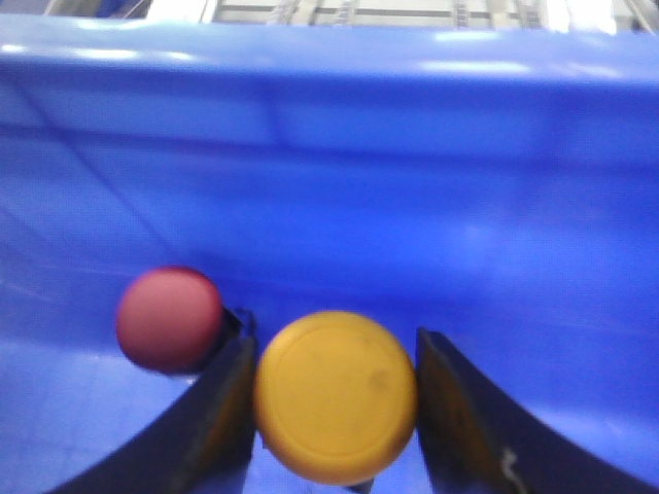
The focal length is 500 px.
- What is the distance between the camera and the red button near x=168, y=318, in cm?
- 17.9 cm
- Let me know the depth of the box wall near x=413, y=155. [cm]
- 13.5 cm
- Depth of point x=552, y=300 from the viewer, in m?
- 0.211 m
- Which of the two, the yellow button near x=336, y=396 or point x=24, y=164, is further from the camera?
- Point x=24, y=164
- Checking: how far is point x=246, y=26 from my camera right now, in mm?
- 126 mm
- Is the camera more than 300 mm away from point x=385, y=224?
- Nope
